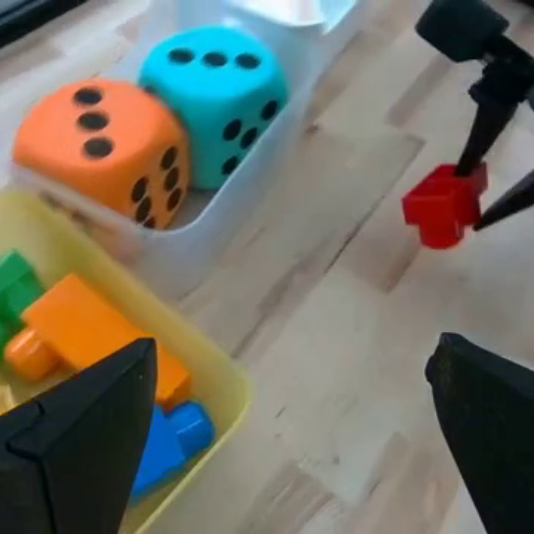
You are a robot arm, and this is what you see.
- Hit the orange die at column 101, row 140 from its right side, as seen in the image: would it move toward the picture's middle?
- No.
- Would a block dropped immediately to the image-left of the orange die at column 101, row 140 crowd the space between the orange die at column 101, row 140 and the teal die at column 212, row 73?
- No.
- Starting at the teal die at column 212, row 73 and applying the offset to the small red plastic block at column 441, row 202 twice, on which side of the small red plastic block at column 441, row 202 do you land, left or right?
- Right.
